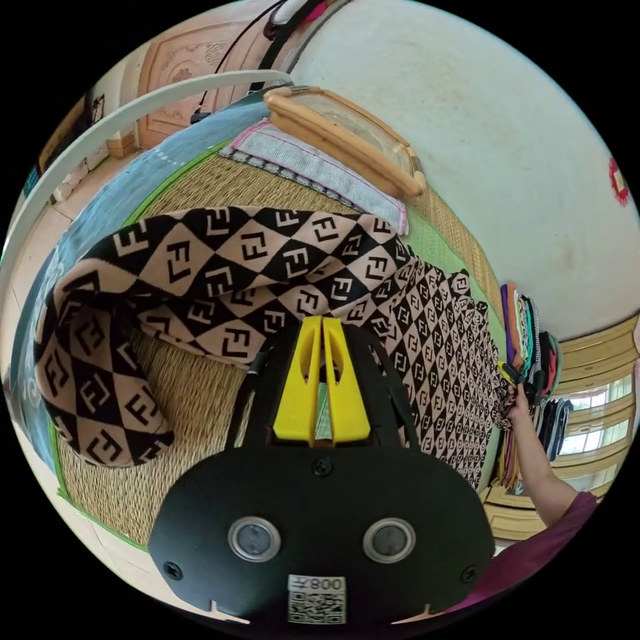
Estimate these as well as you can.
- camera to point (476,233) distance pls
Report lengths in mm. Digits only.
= 621
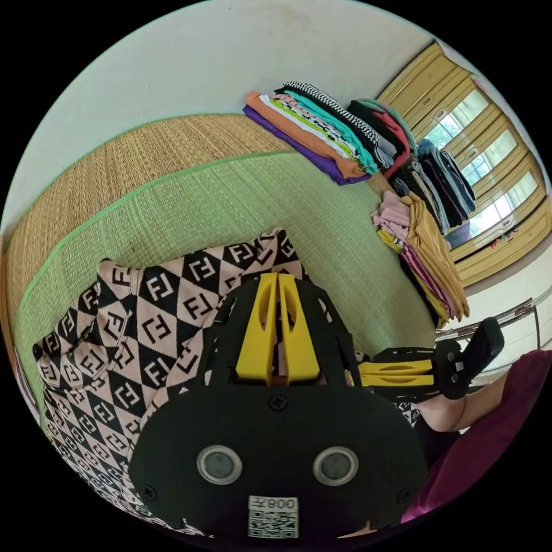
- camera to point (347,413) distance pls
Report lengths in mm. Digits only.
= 42
